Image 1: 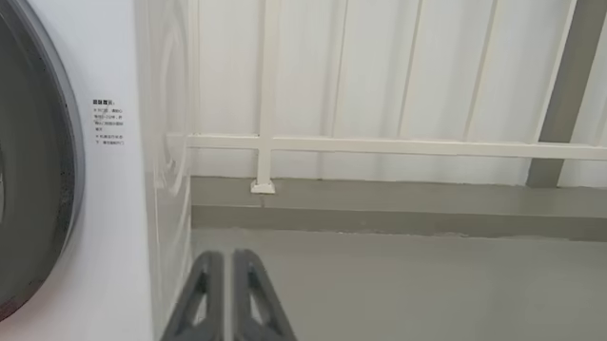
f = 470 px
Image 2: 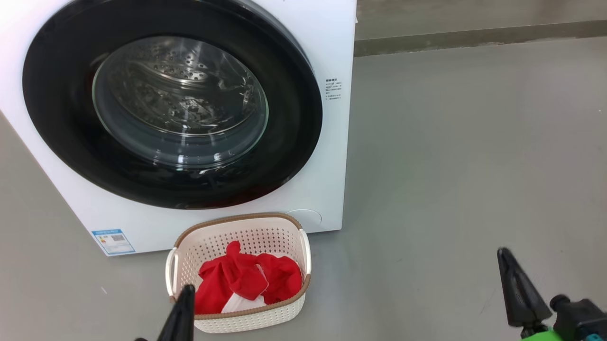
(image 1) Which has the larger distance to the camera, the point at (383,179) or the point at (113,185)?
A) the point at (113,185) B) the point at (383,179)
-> B) the point at (383,179)
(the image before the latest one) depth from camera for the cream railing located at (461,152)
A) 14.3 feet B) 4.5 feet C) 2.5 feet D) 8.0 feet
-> B) 4.5 feet
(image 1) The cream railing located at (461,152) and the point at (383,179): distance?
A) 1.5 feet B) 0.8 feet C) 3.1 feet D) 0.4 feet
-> B) 0.8 feet
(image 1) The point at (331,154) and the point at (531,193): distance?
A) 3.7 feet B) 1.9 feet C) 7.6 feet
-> B) 1.9 feet
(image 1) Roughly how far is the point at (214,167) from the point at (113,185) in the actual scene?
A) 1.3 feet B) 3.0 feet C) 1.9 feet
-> B) 3.0 feet
